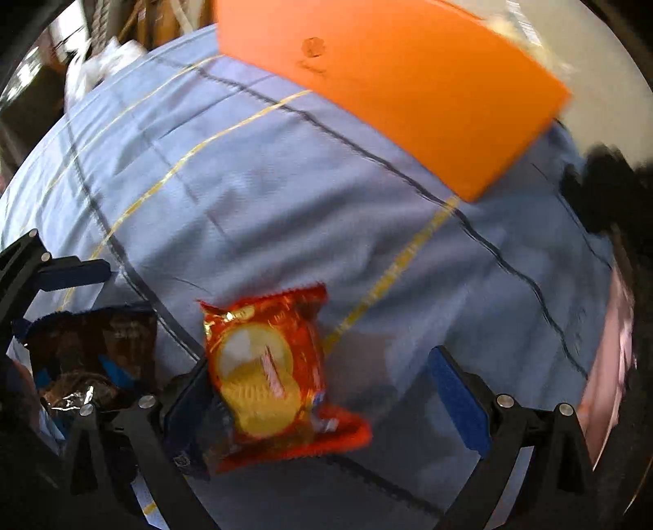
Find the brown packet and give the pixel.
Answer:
(94, 347)

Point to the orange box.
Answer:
(392,90)

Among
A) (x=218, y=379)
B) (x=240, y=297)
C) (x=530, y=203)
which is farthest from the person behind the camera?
(x=530, y=203)

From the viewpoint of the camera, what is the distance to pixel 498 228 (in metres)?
0.17

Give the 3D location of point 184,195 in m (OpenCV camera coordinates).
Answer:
(-0.105, -0.059, 0.159)

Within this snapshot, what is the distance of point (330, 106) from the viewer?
0.20 metres

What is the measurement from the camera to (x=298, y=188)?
164mm

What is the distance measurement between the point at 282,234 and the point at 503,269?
0.17 meters

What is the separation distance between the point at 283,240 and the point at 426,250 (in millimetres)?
94

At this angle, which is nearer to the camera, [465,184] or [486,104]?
[486,104]

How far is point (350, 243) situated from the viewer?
156 mm

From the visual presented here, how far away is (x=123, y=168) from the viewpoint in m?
0.16

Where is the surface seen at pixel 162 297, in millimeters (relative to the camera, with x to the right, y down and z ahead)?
(-104, 14, 136)

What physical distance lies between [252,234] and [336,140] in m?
0.10

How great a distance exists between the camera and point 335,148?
174 millimetres

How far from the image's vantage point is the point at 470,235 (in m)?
0.17

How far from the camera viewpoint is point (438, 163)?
0.18m

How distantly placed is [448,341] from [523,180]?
0.20m

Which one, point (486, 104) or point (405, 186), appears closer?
point (486, 104)
